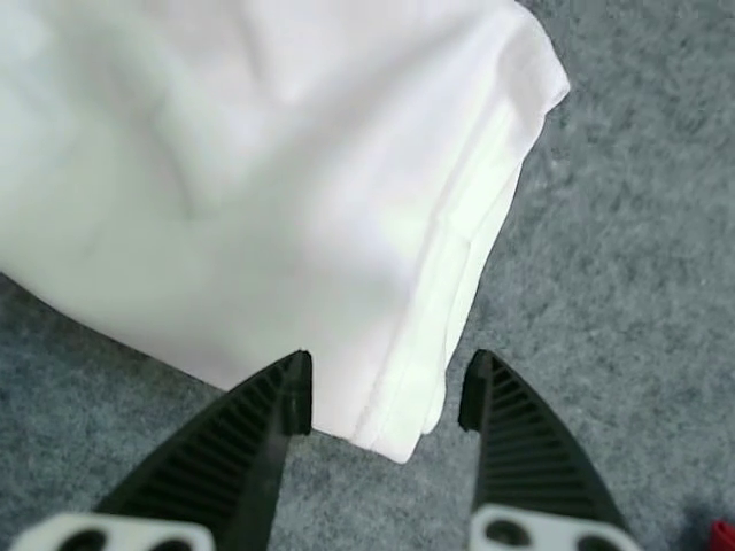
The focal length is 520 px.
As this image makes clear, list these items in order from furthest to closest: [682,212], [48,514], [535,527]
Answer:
[682,212]
[48,514]
[535,527]

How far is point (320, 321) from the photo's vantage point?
17.1 cm

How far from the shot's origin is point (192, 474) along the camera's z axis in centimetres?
8.7

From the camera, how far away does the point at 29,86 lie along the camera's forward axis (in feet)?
0.54

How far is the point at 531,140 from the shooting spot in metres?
0.17

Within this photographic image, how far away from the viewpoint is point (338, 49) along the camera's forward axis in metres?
0.17

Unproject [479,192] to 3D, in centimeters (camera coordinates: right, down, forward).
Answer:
(4.0, -2.6, 17.4)

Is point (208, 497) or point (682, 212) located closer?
point (208, 497)

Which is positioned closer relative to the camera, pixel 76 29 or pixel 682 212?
pixel 76 29

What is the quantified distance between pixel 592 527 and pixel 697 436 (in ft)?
0.46

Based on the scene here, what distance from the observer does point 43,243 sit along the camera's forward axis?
16.0cm

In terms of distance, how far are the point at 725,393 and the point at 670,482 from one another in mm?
39

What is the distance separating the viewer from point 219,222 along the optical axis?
16.9 centimetres

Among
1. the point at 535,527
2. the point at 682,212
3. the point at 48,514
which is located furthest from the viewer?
the point at 682,212

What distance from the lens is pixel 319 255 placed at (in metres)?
0.17

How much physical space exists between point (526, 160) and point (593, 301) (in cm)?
5.6

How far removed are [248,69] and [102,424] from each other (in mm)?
122

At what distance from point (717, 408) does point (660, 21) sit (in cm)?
15.0

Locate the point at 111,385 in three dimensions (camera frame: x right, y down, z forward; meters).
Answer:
(-0.078, 0.037, 0.166)

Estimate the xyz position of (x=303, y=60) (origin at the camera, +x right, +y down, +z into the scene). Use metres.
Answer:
(-0.018, -0.068, 0.170)

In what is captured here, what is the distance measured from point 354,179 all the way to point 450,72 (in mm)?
44

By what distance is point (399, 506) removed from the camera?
17.1 centimetres
